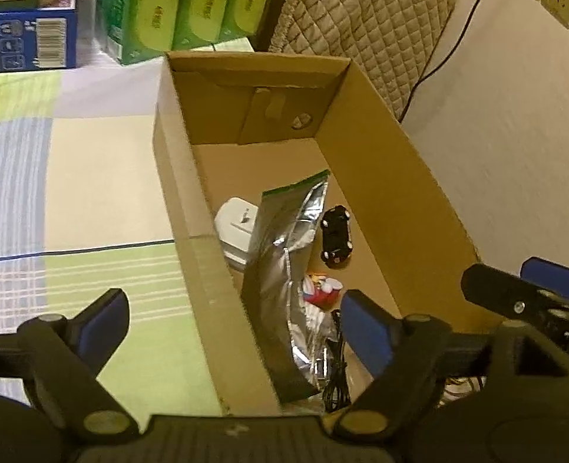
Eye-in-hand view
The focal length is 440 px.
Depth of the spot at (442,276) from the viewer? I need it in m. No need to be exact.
0.39
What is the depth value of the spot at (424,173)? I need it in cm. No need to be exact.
39
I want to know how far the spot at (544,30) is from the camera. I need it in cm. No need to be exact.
64
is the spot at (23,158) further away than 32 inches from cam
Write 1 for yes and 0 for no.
0
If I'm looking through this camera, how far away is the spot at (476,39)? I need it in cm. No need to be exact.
79
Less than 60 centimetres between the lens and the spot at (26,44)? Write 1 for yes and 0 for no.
1
